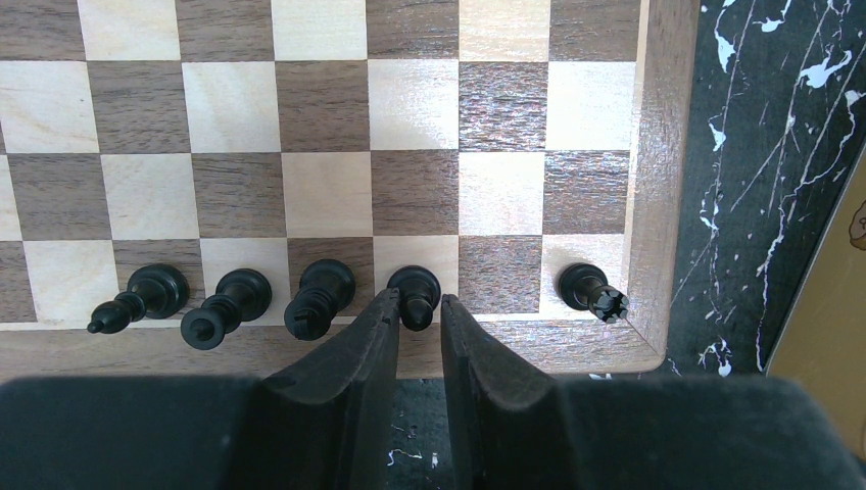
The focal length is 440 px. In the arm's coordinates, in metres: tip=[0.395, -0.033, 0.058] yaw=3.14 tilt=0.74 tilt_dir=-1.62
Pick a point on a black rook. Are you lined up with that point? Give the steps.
Black rook: pixel (590, 288)
Spot straight below the gripper: (418, 301)
Offset right in the image ≈ 0.057 m
Offset up in the image ≈ 0.005 m
Image right, in the arm's axes = (cos(yaw), sin(yaw)) = (cos(3.14), sin(3.14)) = (-1.000, 0.002)
Image up, in the arm's axes = (-sin(yaw), cos(yaw)) = (-0.002, -1.000)
Move = offset right × image right + offset up × image up = 0.057 × (-1.000, 0.002) + 0.005 × (-0.002, -1.000) = (-0.057, -0.005) m
New position = tip + move = (0.395, -0.033) + (-0.057, -0.005) = (0.338, -0.038) m
Length of the move = √((-0.057)² + (-0.005)²) = 0.057 m
Lined up (within 0.02 m)? 0.057 ≥ 0.02, so no
